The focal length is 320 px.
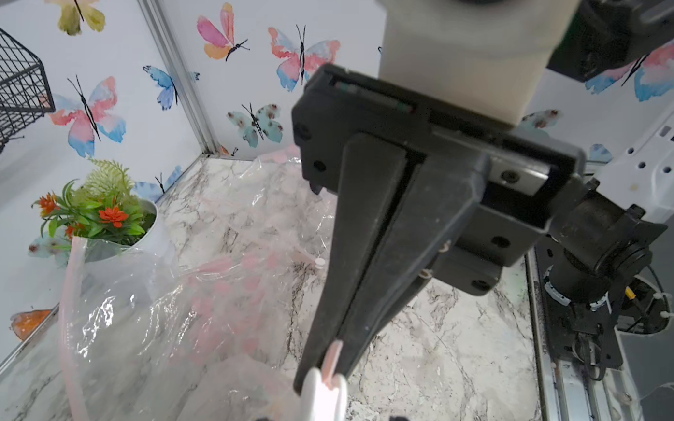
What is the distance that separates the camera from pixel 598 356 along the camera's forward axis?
1.249 feet

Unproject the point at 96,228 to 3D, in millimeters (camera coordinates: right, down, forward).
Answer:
(-306, 23, 398)

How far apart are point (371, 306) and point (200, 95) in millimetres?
817

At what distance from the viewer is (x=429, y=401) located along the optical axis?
0.363 m

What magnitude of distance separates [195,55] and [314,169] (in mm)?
734

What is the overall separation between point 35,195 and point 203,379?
1.336ft

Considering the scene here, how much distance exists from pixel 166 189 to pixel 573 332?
0.794m

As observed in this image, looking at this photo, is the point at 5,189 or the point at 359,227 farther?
the point at 5,189

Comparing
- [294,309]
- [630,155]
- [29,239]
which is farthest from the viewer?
[29,239]

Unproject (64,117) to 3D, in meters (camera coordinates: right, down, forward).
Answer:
(-0.462, -0.145, 0.546)

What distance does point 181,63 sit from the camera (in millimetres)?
737

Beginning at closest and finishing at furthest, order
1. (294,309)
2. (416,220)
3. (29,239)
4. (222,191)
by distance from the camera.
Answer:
(416,220), (294,309), (29,239), (222,191)

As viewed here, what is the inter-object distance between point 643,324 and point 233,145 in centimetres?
83.0

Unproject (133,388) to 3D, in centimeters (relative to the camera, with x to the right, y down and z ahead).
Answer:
(-26.9, 22.1, 39.5)

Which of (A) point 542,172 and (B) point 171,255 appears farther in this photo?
(B) point 171,255

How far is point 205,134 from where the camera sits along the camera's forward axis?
824 mm

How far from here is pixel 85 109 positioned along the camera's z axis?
57.6 centimetres

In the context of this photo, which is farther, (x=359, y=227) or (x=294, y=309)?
(x=294, y=309)

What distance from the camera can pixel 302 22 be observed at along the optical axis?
2.097 ft

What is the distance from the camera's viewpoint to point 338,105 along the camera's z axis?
0.375 feet

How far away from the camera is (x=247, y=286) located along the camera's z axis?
0.505m

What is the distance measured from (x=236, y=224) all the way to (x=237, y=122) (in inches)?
11.66

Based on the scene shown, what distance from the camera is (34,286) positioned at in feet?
1.673
